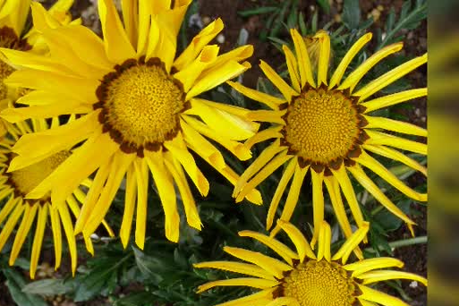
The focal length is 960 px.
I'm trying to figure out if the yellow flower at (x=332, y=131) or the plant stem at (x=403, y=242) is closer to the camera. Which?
The yellow flower
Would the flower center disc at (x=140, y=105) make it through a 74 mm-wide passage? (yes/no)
Yes
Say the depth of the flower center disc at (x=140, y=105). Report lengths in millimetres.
345 mm
